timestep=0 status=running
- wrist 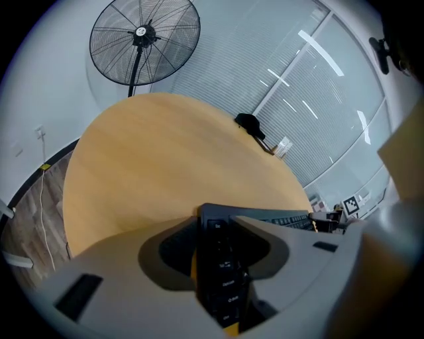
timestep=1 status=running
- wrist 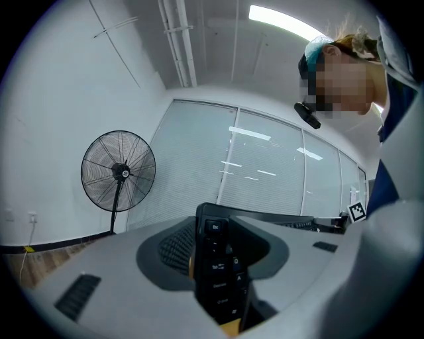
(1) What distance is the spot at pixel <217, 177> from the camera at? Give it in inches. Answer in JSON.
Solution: {"result_in": 39.7}
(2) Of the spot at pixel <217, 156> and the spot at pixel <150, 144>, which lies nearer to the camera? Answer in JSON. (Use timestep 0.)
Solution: {"result": "spot at pixel <150, 144>"}
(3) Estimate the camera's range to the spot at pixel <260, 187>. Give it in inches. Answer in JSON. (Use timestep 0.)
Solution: {"result_in": 9.4}
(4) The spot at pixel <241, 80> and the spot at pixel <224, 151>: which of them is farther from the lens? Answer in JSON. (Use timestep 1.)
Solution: {"result": "spot at pixel <241, 80>"}
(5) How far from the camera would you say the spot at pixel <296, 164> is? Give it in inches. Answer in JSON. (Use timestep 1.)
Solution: {"result_in": 40.9}
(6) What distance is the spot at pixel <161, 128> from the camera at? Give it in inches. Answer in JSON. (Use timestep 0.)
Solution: {"result_in": 7.5}
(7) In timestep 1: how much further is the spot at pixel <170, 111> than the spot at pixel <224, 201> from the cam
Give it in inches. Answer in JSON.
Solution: {"result_in": 7.7}
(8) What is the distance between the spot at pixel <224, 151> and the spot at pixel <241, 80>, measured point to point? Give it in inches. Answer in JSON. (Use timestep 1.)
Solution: {"result_in": 53.0}
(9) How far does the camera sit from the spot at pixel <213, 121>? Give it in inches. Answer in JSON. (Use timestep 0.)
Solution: {"result_in": 15.0}
